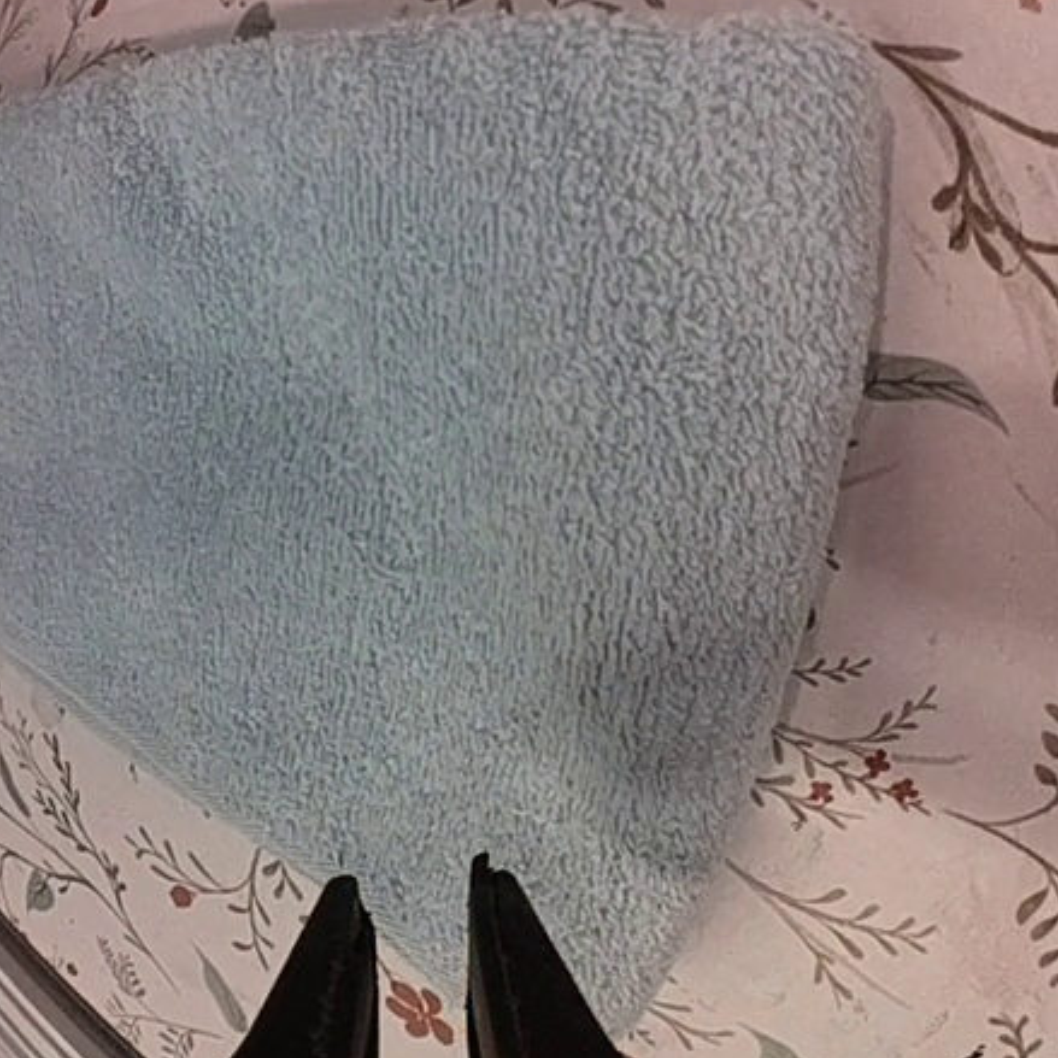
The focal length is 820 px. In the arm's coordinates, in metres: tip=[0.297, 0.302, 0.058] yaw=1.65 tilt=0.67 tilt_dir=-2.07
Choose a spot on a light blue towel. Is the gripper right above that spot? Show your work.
Light blue towel: at (365, 401)
Where the gripper would land: (533, 806)
Error right in the image ~ -0.029 m
Error up in the image ~ 0.063 m
Image right, in the arm's axes = (cos(yaw), sin(yaw)) = (cos(1.65), sin(1.65)) = (-0.079, 0.997)
Image up, in the arm's axes = (-sin(yaw), cos(yaw)) = (-0.997, -0.079)
Move = error right * image right + error up * image up = -0.029 * (-0.079, 0.997) + 0.063 * (-0.997, -0.079) = (-0.061, -0.034) m
New position = tip + move = (0.297, 0.302) + (-0.061, -0.034) = (0.236, 0.268) m
Distance to move = sqrt((-0.061)**2 + (-0.034)**2) = 0.070 m
Lined up (within 0.02 m)? 0.070 >= 0.02, so no
